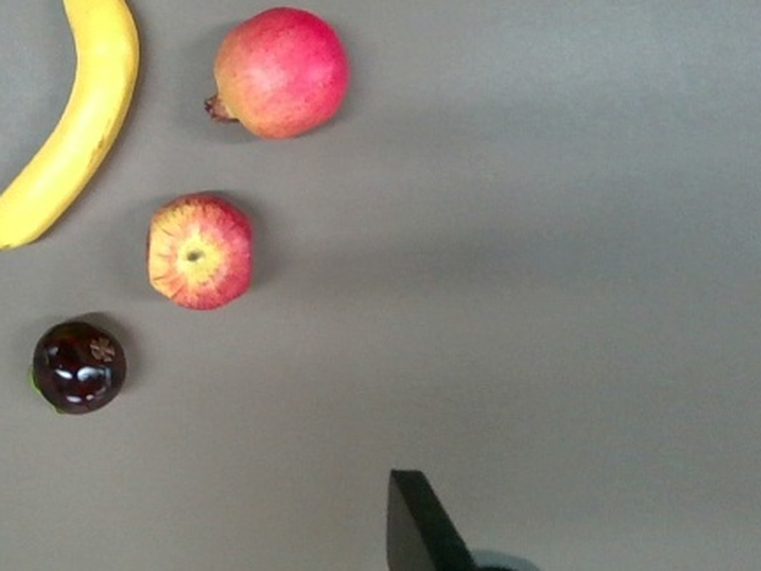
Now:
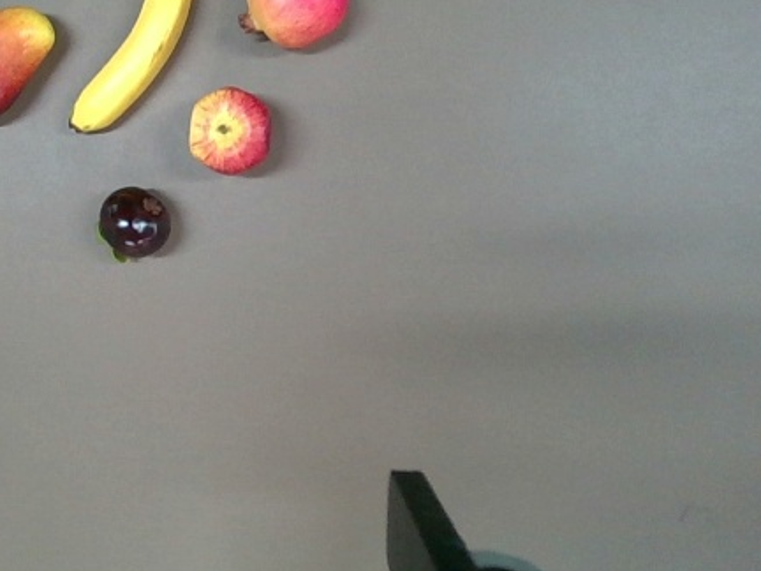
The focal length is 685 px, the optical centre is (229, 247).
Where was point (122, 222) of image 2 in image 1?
[63, 374]
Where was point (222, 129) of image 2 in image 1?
[193, 256]
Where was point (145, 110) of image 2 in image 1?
[82, 214]
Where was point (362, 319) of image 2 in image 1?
[367, 458]
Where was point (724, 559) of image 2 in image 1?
out of view
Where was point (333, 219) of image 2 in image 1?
[330, 342]
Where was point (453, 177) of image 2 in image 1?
[475, 285]
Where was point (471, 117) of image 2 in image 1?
[496, 213]
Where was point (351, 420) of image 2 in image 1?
out of view
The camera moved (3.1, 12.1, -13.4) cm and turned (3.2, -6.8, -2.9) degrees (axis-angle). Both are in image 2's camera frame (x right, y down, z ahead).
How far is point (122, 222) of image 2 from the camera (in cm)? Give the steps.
Same point in image 1: (63, 374)
Lens distortion: small
Without the rotation = (63, 374) rotated by (-3.2, 6.8, 2.9) degrees = (139, 404)
Parallax in y = 404 − 222 = 182 px
Pixels from centre = 404 − 247 = 157 px
Depth = (focal length × move down − pixels from centre × move ahead) / parallax = (685 × 12.1 − 157 × (-13.4)) / 182 = (8288.5 − (-2103.8)) / 182 = 10392.3 / 182 = 57.1 cm
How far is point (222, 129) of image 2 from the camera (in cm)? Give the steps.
Same point in image 1: (193, 256)
Lens distortion: small
Without the rotation = (193, 256) rotated by (-3.2, 6.8, 2.9) degrees = (273, 295)
Parallax in y = 295 − 129 = 166 px
Pixels from centre = 295 − 247 = 48 px
Depth = (focal length × move down − pixels from centre × move ahead) / parallax = (685 × 12.1 − 48 × (-13.4)) / 166 = (8288.5 − (-643.2)) / 166 = 8931.7 / 166 = 53.8 cm
